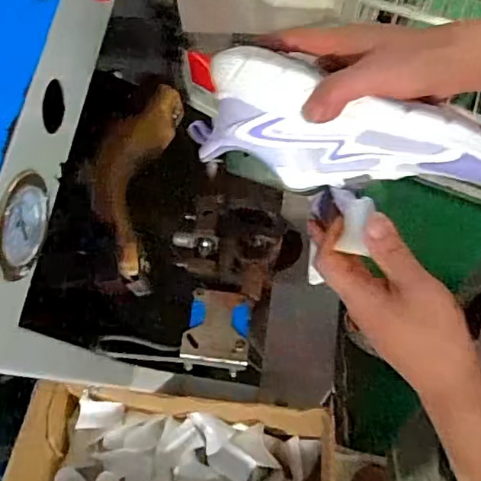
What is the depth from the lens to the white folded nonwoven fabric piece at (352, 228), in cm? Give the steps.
Edge pixels: (351, 194), (344, 253)
Physical size across the view ~ 4.6 cm
Size in the image = sqrt((351 - 344)**2 + (253 - 194)**2) = 59 px
Focal length ~ 550 px
Distance from the camera = focal length * physical size / size in the image = 550 * 4.6 / 59 = 42.9 cm
